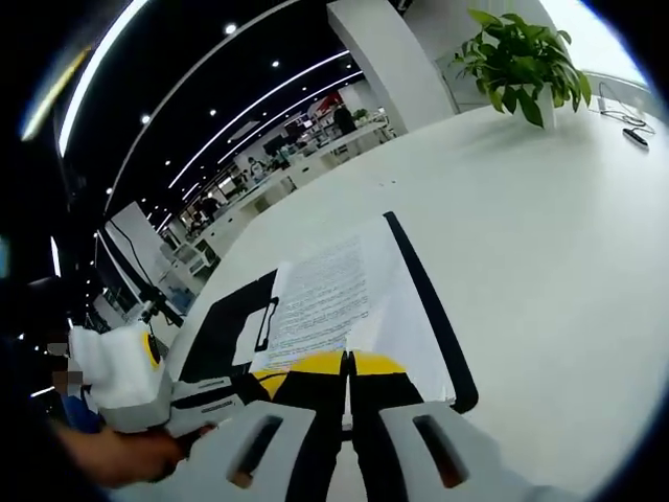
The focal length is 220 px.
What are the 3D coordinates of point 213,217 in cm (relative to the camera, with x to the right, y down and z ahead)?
(-263.2, -80.3, 387.5)

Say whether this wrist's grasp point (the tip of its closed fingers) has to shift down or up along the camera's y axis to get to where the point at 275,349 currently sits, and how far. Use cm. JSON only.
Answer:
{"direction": "down", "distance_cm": 4.8}

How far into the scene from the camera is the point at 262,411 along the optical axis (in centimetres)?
5.2

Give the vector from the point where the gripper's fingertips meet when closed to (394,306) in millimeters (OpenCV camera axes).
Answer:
(43, -15, 71)

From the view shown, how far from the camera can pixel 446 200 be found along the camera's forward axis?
1.015 feet

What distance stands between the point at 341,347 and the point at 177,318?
2.316 ft

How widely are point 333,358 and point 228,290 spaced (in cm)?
50.5

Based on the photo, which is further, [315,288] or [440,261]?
[315,288]

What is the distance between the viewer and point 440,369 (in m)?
0.130

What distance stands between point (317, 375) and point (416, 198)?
350 millimetres

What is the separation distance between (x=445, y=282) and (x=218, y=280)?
64.8 cm

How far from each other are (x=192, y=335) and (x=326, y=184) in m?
0.666

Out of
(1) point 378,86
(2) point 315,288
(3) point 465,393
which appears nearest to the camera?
(3) point 465,393

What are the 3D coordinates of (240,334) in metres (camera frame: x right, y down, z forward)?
(-0.168, 0.127, 0.318)

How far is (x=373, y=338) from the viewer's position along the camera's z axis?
181mm

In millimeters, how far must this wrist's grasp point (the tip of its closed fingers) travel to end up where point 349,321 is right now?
85

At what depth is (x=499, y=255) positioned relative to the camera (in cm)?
18.5

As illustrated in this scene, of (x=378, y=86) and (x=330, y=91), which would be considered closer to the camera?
(x=378, y=86)

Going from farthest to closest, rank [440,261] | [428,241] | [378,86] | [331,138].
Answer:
[331,138]
[378,86]
[428,241]
[440,261]

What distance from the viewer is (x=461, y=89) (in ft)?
6.950

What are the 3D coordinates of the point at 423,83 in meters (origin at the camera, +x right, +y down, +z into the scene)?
(0.953, -2.065, 1.898)

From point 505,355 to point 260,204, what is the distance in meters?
3.269

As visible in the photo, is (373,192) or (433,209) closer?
(433,209)

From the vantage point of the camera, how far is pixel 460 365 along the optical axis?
0.436 feet

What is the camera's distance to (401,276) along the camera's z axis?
22.4 cm

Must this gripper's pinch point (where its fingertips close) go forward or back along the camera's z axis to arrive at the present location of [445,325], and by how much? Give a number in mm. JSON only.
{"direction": "forward", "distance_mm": 40}

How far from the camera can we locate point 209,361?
300 millimetres
